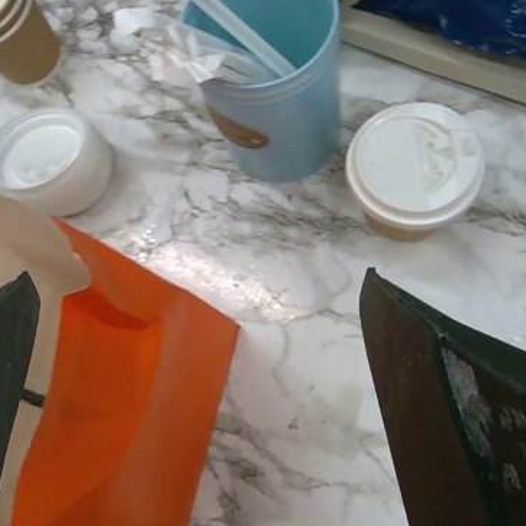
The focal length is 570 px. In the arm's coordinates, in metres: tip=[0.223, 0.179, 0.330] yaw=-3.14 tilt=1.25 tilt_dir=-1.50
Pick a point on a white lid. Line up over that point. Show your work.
White lid: at (416, 164)
Where the gripper would land: (299, 390)
Gap right in the image ≈ 0.093 m
Gap up in the image ≈ 0.132 m
Image right, in the arm's axes = (cos(yaw), sin(yaw)) = (cos(-3.14), sin(-3.14)) = (-1.000, -0.002)
Image up, in the arm's axes = (-sin(yaw), cos(yaw)) = (0.002, -1.000)
Move = gap right × image right + gap up × image up = 0.093 × (-1.000, -0.002) + 0.132 × (0.002, -1.000) = (-0.093, -0.132) m
Goal = tip + move = (0.223, 0.179) + (-0.093, -0.132) = (0.130, 0.047) m
Distance to move = √((-0.093)² + (-0.132)²) = 0.161 m
Already lined up (within 0.02 m)? 0.161 ≥ 0.02, so no
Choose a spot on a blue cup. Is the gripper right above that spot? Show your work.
Blue cup: at (278, 125)
Where the gripper would land: (299, 390)
Gap right in the image ≈ 0.005 m (measured in the arm's xy plane; from this camera angle, the point appears left of the landing spot)
Gap up in the image ≈ 0.168 m
Image right, in the arm's axes = (cos(yaw), sin(yaw)) = (cos(-3.14), sin(-3.14)) = (-1.000, -0.002)
Image up, in the arm's axes = (-sin(yaw), cos(yaw)) = (0.002, -1.000)
Move = gap right × image right + gap up × image up = 0.005 × (-1.000, -0.002) + 0.168 × (0.002, -1.000) = (-0.005, -0.168) m
Goal = tip + move = (0.223, 0.179) + (-0.005, -0.168) = (0.218, 0.011) m
Distance to move = √((-0.005)² + (-0.168)²) = 0.168 m
Lined up (within 0.02 m)? 0.168 ≥ 0.02, so no
